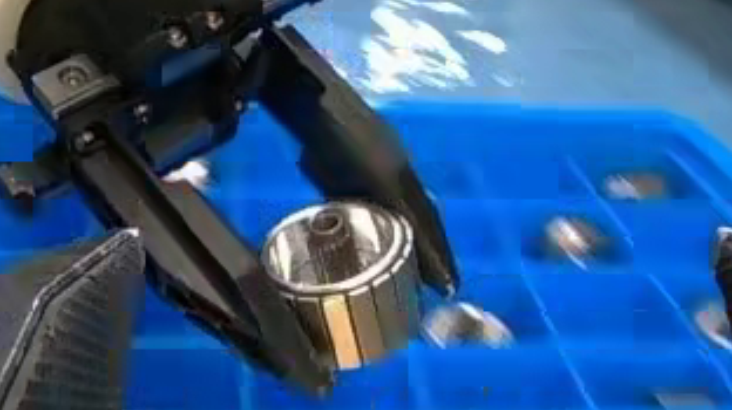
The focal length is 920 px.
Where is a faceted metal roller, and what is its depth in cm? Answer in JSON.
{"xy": [341, 261], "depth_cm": 19.6}
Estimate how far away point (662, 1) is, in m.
0.861
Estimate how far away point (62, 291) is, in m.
0.082
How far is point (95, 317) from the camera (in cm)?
8.8
